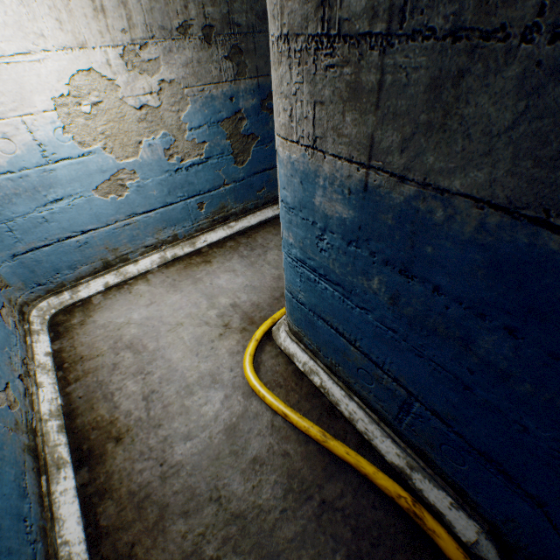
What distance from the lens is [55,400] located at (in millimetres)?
2023

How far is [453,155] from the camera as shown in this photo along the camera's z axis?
75 centimetres

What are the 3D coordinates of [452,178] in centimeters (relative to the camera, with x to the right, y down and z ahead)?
(48, -28, 77)

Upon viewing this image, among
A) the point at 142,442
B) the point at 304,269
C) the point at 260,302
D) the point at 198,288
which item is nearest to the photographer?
the point at 304,269

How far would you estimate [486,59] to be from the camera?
0.61m

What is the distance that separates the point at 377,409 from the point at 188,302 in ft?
6.35

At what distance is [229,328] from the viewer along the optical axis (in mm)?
2502

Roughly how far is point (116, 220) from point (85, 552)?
8.09 ft

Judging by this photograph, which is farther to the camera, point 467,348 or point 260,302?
point 260,302

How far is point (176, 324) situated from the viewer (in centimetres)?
257

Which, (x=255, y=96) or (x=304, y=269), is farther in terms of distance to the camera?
(x=255, y=96)

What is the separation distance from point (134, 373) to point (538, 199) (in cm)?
253

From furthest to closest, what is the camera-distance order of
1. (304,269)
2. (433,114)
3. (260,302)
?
(260,302) > (304,269) > (433,114)

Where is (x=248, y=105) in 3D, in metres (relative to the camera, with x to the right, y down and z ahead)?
(-0.34, -1.86, 2.99)

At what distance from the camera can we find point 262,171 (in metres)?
3.52

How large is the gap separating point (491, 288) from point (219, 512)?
5.72 ft

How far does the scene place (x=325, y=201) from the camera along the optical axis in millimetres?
1219

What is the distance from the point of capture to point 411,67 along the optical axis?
732 mm

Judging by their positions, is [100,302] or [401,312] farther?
[100,302]

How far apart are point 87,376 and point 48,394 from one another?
0.82 feet

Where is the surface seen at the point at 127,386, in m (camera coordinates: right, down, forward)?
(-1.17, 0.81, 2.14)

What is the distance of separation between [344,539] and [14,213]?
10.5 ft

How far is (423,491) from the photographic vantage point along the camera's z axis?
5.00 feet
